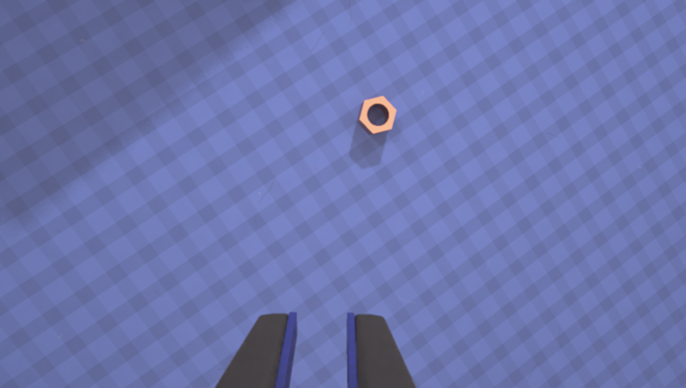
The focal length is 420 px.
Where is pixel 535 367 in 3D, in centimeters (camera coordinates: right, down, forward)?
(10.2, 9.2, 22.5)

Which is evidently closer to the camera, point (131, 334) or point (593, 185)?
point (131, 334)

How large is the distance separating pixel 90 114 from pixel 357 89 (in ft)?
0.403

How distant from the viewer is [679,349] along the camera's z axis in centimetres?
23.8

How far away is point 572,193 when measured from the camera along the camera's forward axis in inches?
8.90

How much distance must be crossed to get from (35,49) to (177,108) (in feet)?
0.209

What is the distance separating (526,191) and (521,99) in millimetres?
48

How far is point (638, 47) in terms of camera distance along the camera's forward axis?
9.08 inches

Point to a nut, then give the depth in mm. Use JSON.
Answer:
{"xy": [386, 110], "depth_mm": 203}

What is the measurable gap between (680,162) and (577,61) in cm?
8.4

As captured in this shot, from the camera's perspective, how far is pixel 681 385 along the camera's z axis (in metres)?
0.239

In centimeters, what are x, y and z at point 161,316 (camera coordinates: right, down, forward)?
(-8.4, 5.7, 19.5)

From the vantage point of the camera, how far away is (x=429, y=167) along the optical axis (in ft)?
0.700

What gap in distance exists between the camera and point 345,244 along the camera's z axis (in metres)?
0.207

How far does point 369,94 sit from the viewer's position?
0.682 feet

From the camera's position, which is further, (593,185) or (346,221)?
(593,185)

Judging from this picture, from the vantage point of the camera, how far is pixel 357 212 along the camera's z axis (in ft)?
0.683
